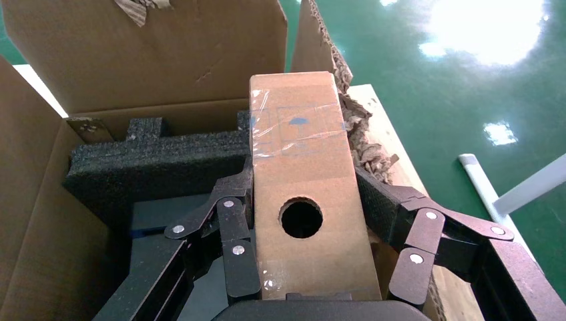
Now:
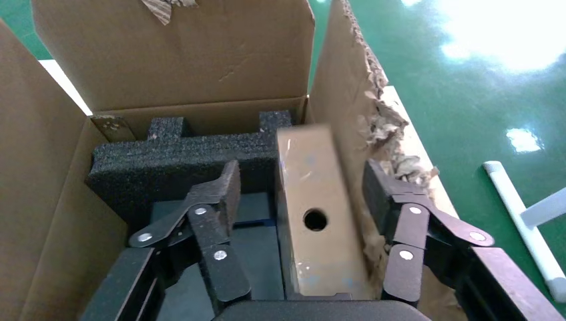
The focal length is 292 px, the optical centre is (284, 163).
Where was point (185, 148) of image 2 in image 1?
[165, 148]
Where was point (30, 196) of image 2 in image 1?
[5, 199]
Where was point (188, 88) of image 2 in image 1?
[166, 89]
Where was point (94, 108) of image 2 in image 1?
[70, 110]
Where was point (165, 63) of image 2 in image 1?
[142, 64]
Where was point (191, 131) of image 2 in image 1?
[170, 131]
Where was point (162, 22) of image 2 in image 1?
[137, 24]
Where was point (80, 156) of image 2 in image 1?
[57, 158]
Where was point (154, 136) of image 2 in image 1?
[133, 137]
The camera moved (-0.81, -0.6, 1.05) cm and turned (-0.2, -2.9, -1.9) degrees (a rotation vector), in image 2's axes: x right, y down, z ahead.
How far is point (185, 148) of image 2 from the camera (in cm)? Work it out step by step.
Same point in image 1: (165, 148)
Lens distortion: small
Without the rotation = (165, 148) rotated by (0.2, 2.9, 1.9) degrees = (182, 144)
Disparity in y = 144 - 148 = -4 px, too small to triangulate
Depth by eye ≈ 33.3 cm
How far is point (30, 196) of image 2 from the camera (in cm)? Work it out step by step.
Same point in image 1: (5, 199)
Lens distortion: small
Without the rotation = (5, 199) rotated by (0.2, 2.9, 1.9) degrees = (31, 188)
Disparity in y = 188 - 196 = -8 px, too small to triangulate
Depth by eye ≈ 25.3 cm
